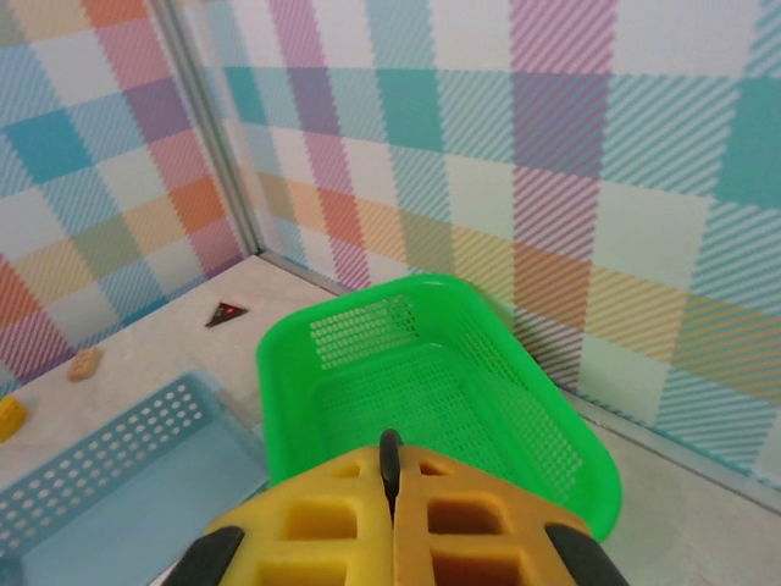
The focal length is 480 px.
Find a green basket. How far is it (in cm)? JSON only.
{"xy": [410, 354], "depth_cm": 63.7}
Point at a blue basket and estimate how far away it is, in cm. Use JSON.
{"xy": [112, 509], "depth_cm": 51.9}
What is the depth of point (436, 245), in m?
0.618
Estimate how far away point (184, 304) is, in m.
0.843
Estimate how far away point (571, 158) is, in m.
0.425
